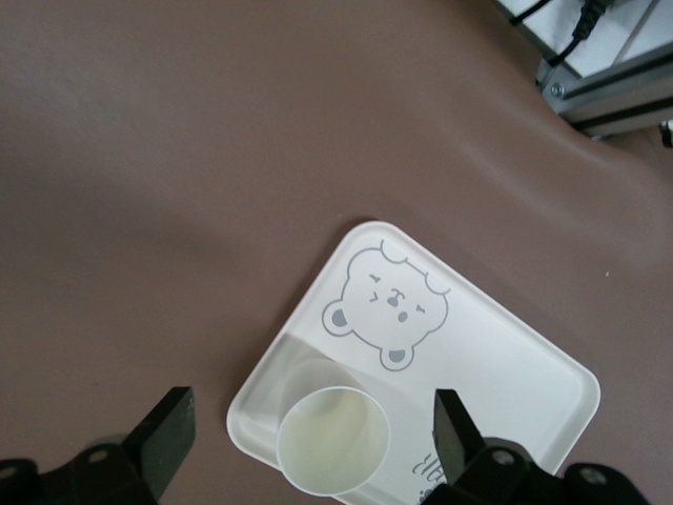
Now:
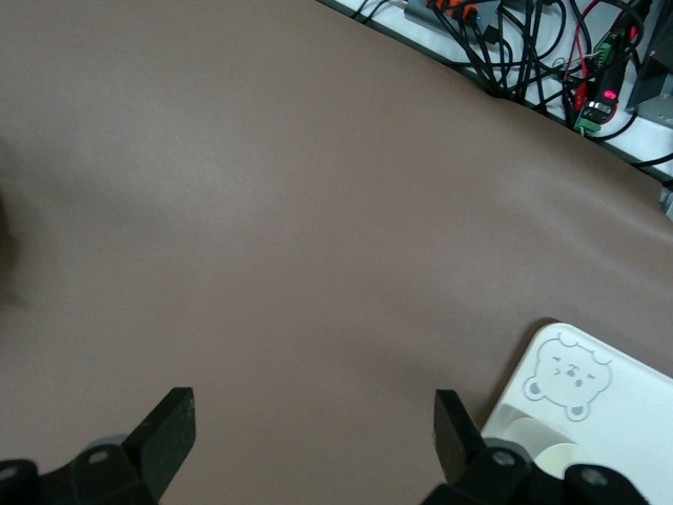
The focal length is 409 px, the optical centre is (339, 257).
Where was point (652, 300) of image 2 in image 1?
[512, 214]
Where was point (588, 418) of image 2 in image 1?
[410, 367]
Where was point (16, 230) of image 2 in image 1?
out of view
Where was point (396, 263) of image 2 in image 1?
[138, 94]
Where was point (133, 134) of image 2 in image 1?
out of view
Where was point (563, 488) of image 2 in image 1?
on the gripper
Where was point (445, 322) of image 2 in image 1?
[211, 201]
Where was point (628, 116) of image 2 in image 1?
out of view
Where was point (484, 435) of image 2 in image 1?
[256, 379]
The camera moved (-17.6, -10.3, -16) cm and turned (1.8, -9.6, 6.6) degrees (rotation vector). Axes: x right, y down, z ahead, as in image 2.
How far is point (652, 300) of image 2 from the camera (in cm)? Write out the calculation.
Match in image 1: (512, 214)
Lens distortion: small
Corrected for the turn = (512, 214) rotated by (-1.8, 9.6, -6.6) degrees = (593, 198)
Parallax in y = 198 - 300 = -102 px
Pixels from centre = 198 - 257 = -59 px
Depth = (focal length · move down - pixels from centre · move ahead) / parallax = (409 · (-10.3) - (-59) · (-16)) / (-102) = (-4212.7 - 944) / (-102) = -5156.7 / (-102) = 50.6 cm
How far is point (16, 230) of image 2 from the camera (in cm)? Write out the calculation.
Match in image 1: out of view, so can't triangulate
Estimated depth ≈ 45.7 cm
